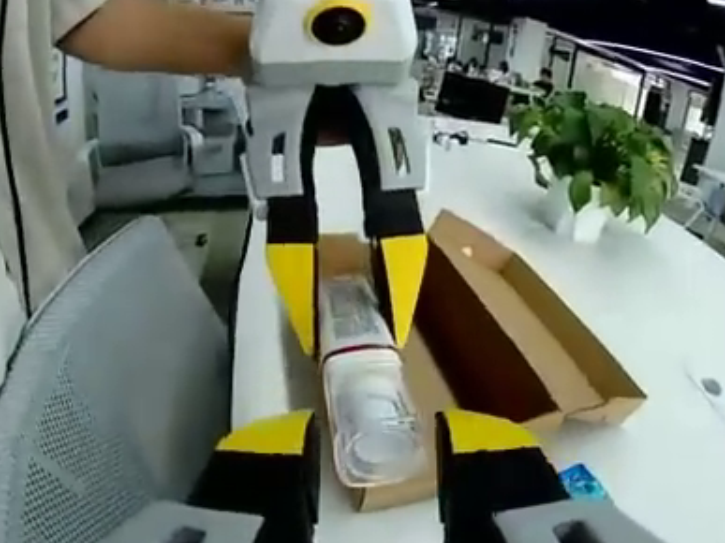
A caption banner slides in from one edge of the photo. From which edge, bottom or top, must it come to cover the bottle at column 377, row 425 before the potted plant? Answer: Bottom.
Turn the image upside down: which of the bottle at column 377, row 425 or the potted plant would now appear lower? Answer: The potted plant.
If the frame were rotated by one half-turn, where would the potted plant sit relative to the bottle at column 377, row 425, right or left? Answer: Left.
If the photo were cut along a vertical line running between the potted plant and the bottle at column 377, row 425, which piece would hold the potted plant, the left or right one? Answer: Right.
After turning this image 90 degrees to the left, is the brown cardboard shoe box at column 497, row 345 in the top or bottom half? Answer: Top.
